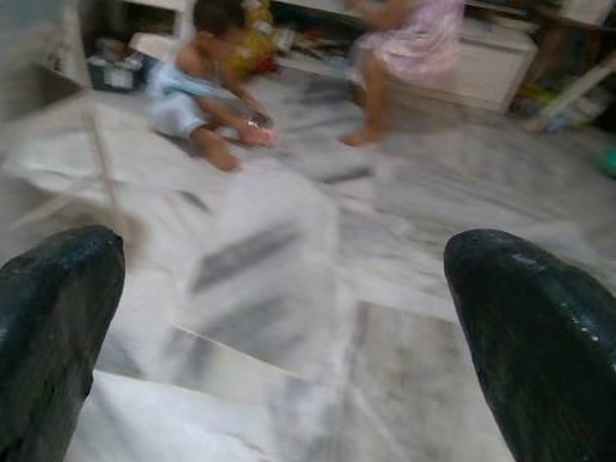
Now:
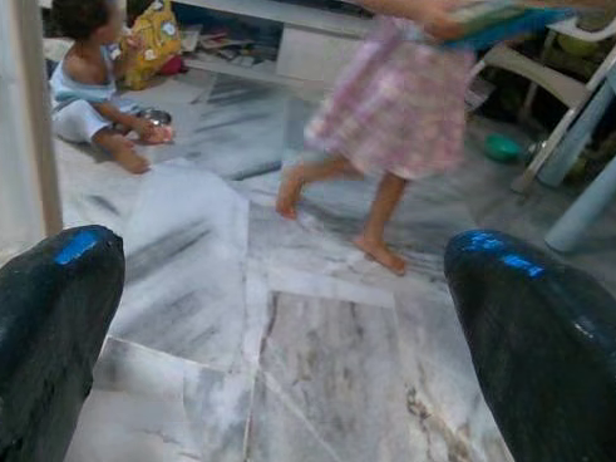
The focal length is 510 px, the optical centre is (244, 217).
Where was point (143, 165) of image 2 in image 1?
[233, 163]
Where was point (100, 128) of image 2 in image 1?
[200, 125]
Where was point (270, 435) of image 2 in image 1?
[356, 454]
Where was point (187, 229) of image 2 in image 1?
[276, 231]
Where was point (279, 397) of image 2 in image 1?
[367, 415]
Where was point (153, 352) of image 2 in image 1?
[240, 354]
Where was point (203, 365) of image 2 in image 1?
[289, 373]
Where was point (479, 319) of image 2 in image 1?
on the gripper
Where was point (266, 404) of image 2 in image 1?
[353, 421]
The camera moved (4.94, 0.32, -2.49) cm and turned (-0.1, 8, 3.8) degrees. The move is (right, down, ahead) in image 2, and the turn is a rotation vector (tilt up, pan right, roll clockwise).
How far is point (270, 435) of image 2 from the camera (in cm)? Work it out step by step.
Match in image 1: (356, 454)
Lens distortion: small
With the camera's turn undone = (356, 454) rotated by (0.1, -8, -3.8) degrees = (298, 442)
Parallax in x = 298 - 270 = 28 px
Pixels from centre = 298 - 244 = 54 px
Depth = (focal length · move right - pixels from centre · move ahead) / parallax = (510 · 4.94 - 54 · (-2.49)) / 28 = (2519.4 - (-134.46)) / 28 = 2653.86 / 28 = 94.8 cm
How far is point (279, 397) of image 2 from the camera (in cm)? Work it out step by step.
Match in image 1: (367, 415)
Lens distortion: small
With the camera's turn undone = (367, 415) rotated by (0.1, -8, -3.8) degrees = (306, 403)
Parallax in x = 306 - 279 = 27 px
Pixels from centre = 306 - 244 = 62 px
Depth = (focal length · move right - pixels from centre · move ahead) / parallax = (510 · 4.94 - 62 · (-2.49)) / 27 = (2519.4 - (-154.38)) / 27 = 2673.78 / 27 = 99.0 cm
